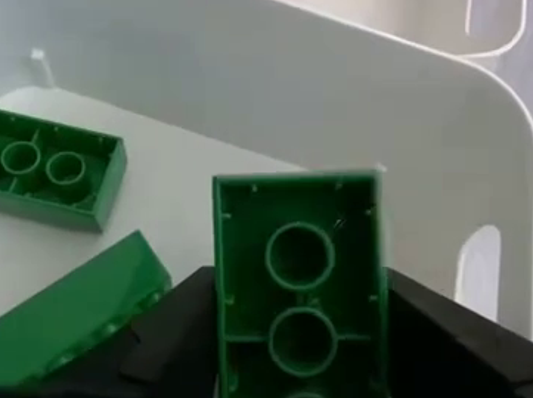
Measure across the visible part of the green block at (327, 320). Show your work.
Real span ≈ 3.1 cm
Edge pixels: (219, 322), (386, 319)
Span in the image = √((386 - 219)² + (322 - 319)²) = 167 px
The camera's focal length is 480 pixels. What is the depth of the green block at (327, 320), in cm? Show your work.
Depth = focal length · real span / span in the image = 480 · 3.1 / 167 = 8.9 cm
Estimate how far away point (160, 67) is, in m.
0.175
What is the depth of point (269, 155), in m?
0.207
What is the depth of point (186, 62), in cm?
17.0
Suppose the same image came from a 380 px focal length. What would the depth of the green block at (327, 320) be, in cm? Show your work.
Depth = focal length · real span / span in the image = 380 · 3.1 / 167 = 7.1 cm
